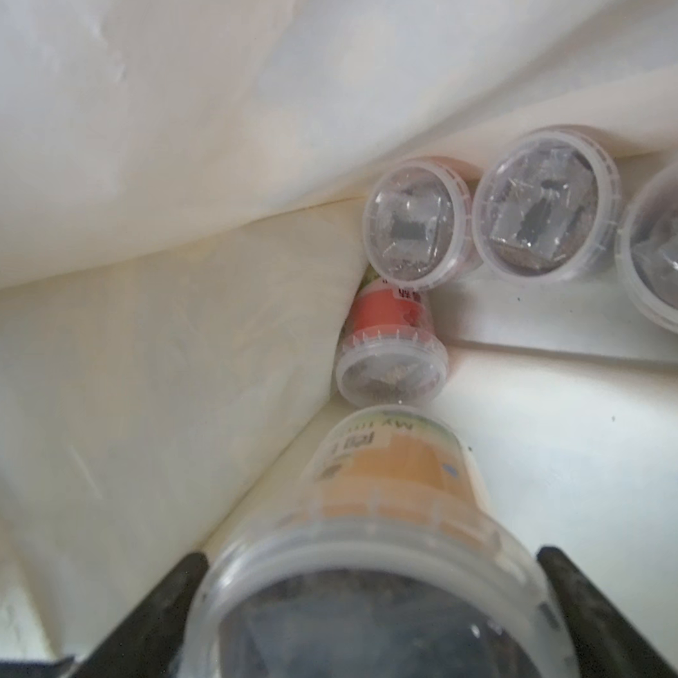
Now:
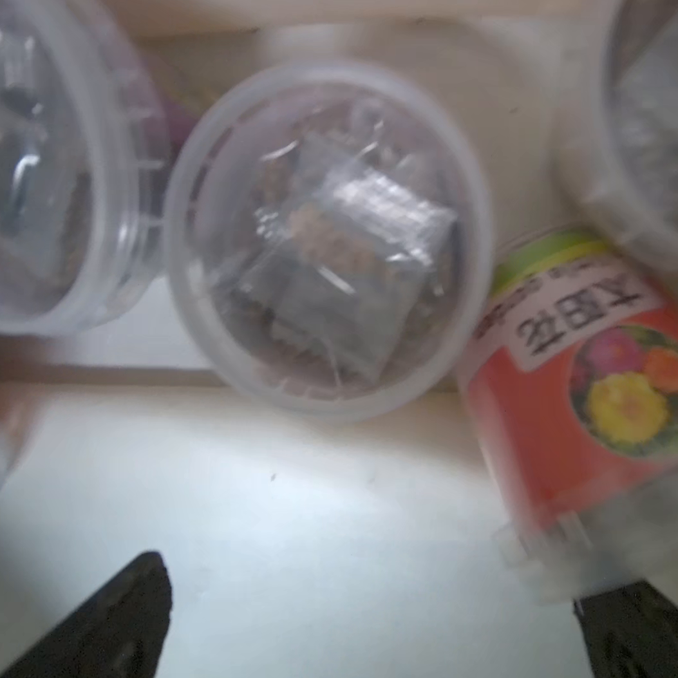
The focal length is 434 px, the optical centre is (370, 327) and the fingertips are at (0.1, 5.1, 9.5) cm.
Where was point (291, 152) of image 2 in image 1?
out of view
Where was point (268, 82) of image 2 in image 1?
out of view
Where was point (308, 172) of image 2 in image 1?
out of view
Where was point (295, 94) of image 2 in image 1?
out of view
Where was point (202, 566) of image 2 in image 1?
[552, 469]
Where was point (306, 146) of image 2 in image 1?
out of view
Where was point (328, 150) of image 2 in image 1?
out of view
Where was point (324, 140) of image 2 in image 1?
out of view
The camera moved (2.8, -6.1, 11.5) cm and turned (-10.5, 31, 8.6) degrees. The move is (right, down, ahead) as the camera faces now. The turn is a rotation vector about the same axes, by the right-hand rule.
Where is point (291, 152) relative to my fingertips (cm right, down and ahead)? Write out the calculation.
Match in image 1: out of view, so can't triangulate
Estimated depth ≈ 8.9 cm
Right of the camera ≈ -1.6 cm
Down from the camera ≈ -3.3 cm
From the fingertips = (right, down, depth) − fingertips = (-1.6, -3.3, 8.9) − (0.1, 5.1, 9.5) = (-1.7, -8.4, -0.6) cm
Between the fingers? no
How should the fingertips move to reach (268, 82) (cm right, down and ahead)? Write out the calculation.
Match in image 1: out of view, so can't triangulate
Estimated depth ≈ 8.4 cm
Right of the camera ≈ -2.0 cm
Down from the camera ≈ -4.4 cm
From the fingertips = (right, down, depth) − fingertips = (-2.0, -4.4, 8.4) − (0.1, 5.1, 9.5) = (-2.1, -9.5, -1.1) cm
Between the fingers? no
